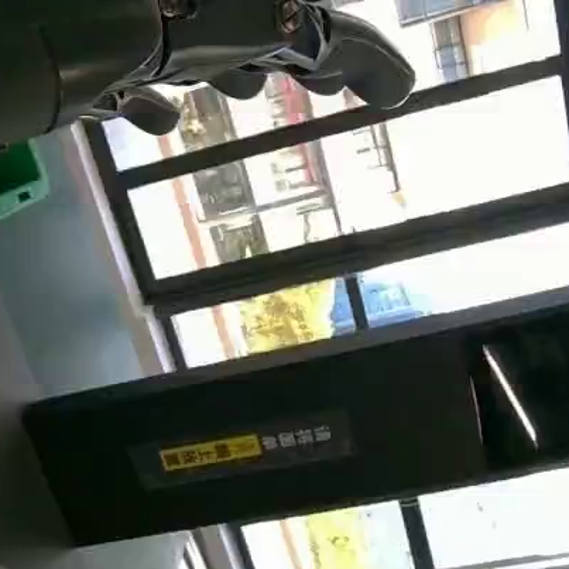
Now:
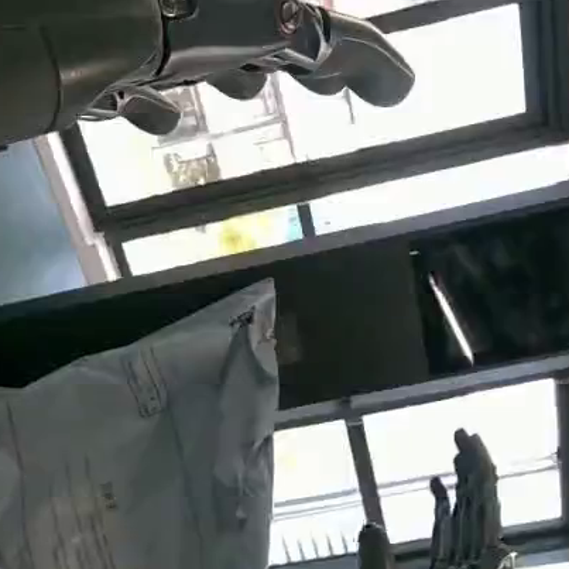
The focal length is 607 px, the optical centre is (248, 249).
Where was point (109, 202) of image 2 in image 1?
[158, 275]
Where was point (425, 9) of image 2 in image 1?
[467, 83]
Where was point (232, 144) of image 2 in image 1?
[278, 215]
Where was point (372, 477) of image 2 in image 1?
[430, 565]
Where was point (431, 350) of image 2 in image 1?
[490, 447]
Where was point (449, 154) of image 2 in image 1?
[498, 224]
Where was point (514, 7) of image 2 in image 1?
[557, 79]
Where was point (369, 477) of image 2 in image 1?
[427, 565]
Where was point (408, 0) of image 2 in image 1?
[449, 72]
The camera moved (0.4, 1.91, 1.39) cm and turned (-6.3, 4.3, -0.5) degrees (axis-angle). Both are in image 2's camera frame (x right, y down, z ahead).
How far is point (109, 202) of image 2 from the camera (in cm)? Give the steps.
In image 1: (158, 275)
Lens distortion: small
Without the rotation = (158, 275) rotated by (6.3, -4.3, 0.5) degrees = (111, 207)
Parallax in y = 207 - 202 = 5 px, too small to triangulate
Depth by eye ≈ 220.6 cm
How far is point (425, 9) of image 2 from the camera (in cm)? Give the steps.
In image 1: (467, 83)
Lens distortion: small
Without the rotation = (467, 83) rotated by (6.3, -4.3, 0.5) degrees = (425, 16)
Parallax in y = 16 - 9 = 7 px, too small to triangulate
Depth by eye ≈ 186.2 cm
